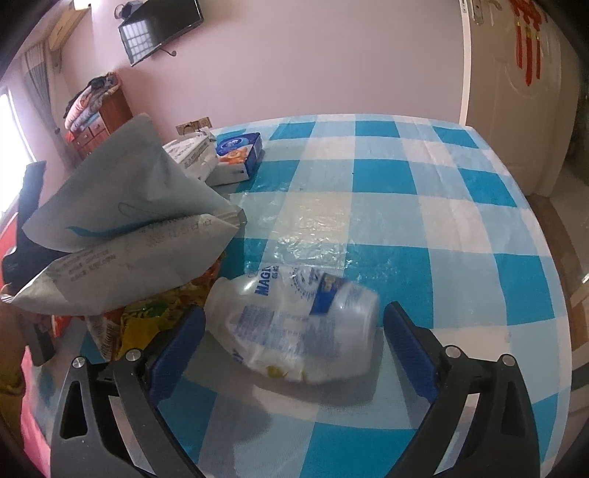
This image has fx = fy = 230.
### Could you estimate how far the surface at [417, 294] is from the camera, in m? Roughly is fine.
0.12 meters

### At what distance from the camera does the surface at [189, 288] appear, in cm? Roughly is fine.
12 centimeters

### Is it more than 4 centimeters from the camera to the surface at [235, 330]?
yes

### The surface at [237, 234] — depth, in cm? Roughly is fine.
18 centimeters

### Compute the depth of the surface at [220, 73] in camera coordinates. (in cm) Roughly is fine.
107 centimeters

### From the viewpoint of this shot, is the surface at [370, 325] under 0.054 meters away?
no

